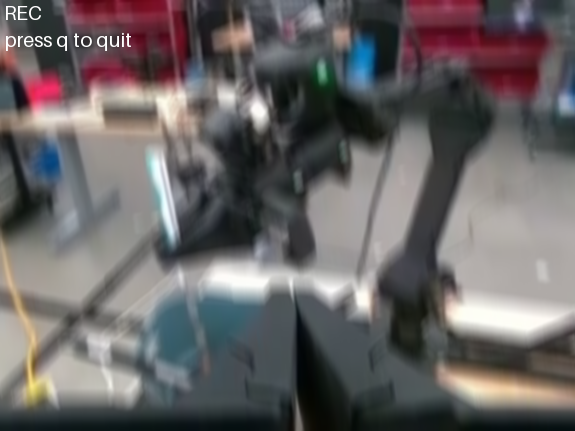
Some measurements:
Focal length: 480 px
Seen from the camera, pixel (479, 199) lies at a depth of 3.17 metres.
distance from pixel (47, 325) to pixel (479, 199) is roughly 2.65 metres
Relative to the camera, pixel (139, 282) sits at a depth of 2.42 metres.
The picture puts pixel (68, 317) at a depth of 2.17 metres.
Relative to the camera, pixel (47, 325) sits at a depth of 2.13 metres.
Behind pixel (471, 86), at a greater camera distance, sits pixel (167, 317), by 0.11 metres.
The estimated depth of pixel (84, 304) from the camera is 2.26 metres.
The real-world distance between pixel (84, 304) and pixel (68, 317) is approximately 0.11 metres.
